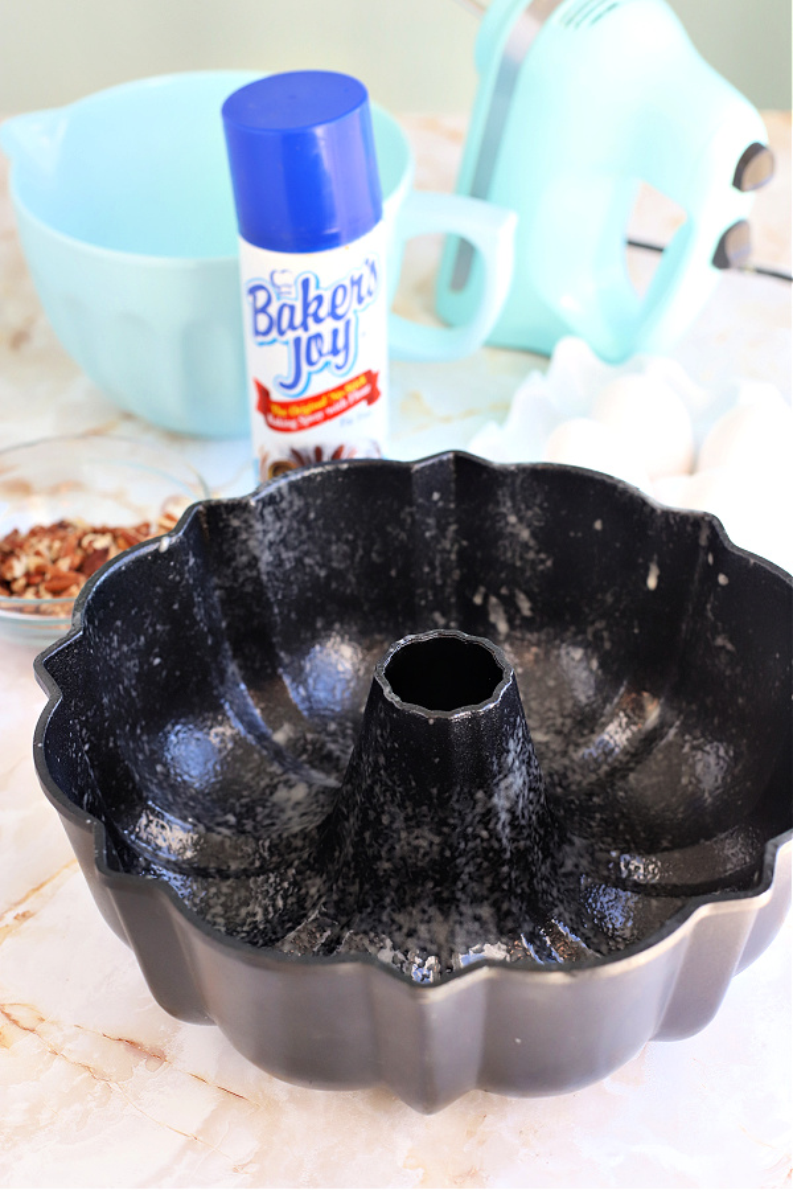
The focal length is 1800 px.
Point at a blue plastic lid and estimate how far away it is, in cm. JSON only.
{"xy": [303, 160], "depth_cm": 63.4}
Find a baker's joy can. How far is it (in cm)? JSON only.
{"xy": [311, 269], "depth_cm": 66.1}
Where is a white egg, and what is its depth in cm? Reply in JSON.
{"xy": [648, 423], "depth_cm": 73.7}
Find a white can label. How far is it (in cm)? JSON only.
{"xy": [316, 351], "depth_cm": 68.5}
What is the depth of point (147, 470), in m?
0.78
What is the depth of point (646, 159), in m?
0.76
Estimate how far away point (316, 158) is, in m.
0.64
